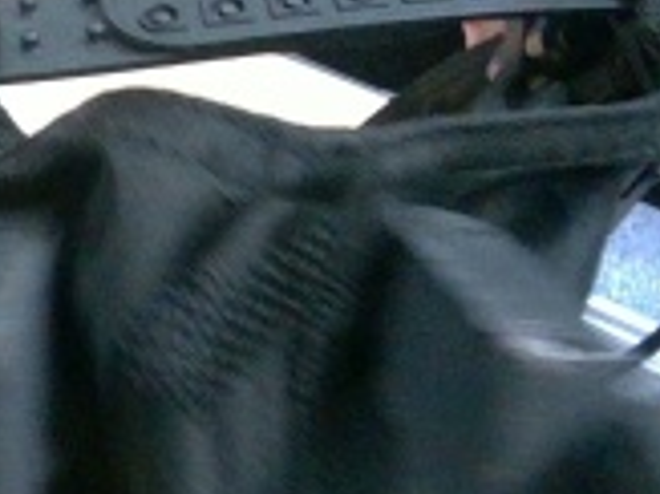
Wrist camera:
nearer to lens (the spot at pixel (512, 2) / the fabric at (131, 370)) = The fabric at (131, 370)
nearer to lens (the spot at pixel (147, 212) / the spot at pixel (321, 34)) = The spot at pixel (147, 212)
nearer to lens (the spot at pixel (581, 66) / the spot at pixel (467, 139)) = The spot at pixel (467, 139)
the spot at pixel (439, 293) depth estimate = 8.8 centimetres
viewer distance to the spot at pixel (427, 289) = 9.1 centimetres
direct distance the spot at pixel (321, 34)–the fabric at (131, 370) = 6.0 centimetres
